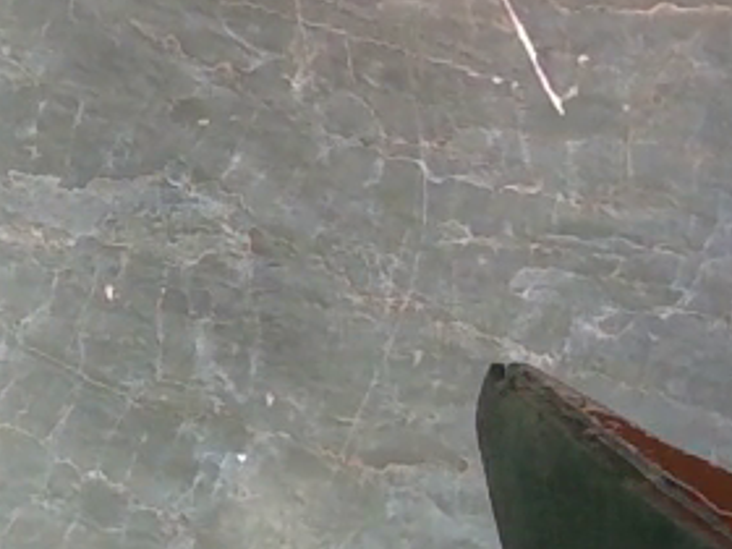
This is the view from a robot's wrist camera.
Of point (x=129, y=479) and point (x=558, y=524), the one nearer the lens is point (x=558, y=524).
Point (x=409, y=58) is at a depth of 44.7cm.
The range from the camera to point (x=134, y=98) is 43.0cm.
